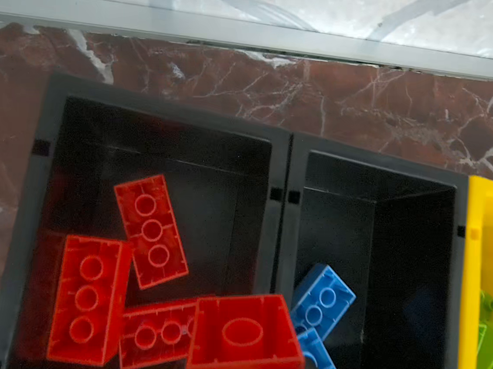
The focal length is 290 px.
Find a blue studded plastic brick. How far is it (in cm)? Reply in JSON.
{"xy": [314, 342], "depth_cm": 19.0}
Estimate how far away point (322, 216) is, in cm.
24.2
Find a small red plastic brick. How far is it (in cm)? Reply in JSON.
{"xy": [142, 196], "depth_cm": 19.0}
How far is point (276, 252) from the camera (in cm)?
15.5
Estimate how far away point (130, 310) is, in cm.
18.7
